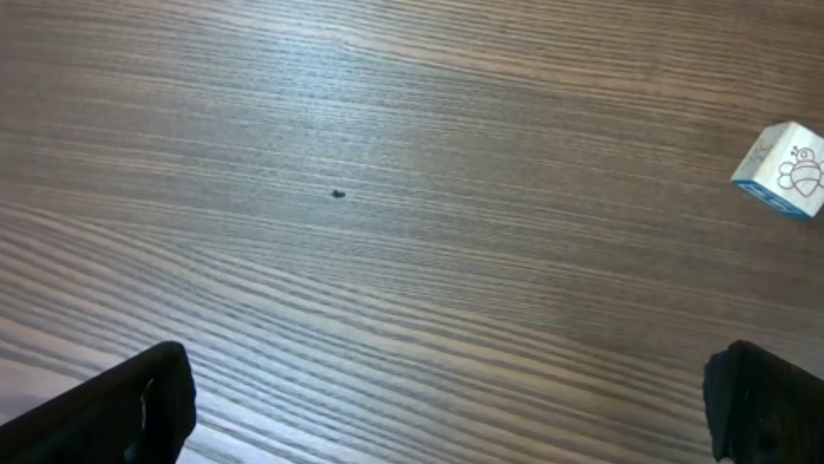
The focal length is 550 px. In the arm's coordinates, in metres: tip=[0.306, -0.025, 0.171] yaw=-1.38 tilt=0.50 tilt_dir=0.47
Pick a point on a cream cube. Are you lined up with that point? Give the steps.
Cream cube: at (791, 170)
Where the gripper would land: (512, 255)
Offset right in the image ≈ 0.119 m
Offset up in the image ≈ 0.041 m
Image right, in the arm's axes = (cos(yaw), sin(yaw)) = (cos(-1.38), sin(-1.38)) = (0.190, -0.982)
Image up, in the arm's axes = (-sin(yaw), cos(yaw)) = (0.982, 0.190)
Move = offset right · image right + offset up · image up = 0.119 · (0.190, -0.982) + 0.041 · (0.982, 0.190) = (0.063, -0.109) m
New position = tip + move = (0.306, -0.025) + (0.063, -0.109) = (0.369, -0.134) m
Distance to move = √(0.063² + (-0.109)²) = 0.126 m
Lined up (within 0.02 m)? 0.126 ≥ 0.02, so no
